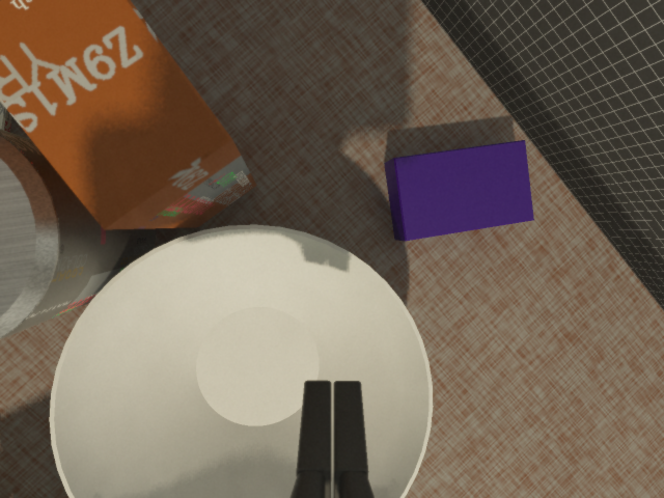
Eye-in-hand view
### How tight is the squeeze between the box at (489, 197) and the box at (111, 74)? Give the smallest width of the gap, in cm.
7.6

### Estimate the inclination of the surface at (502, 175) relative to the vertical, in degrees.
90

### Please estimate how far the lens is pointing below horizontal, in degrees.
82

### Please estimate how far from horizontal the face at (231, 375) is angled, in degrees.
0

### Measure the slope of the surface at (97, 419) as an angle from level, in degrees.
56

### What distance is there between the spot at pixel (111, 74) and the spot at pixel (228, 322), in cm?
15.8

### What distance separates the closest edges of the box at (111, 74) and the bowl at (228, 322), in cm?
0.5

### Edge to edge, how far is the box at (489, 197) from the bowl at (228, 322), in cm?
4.2

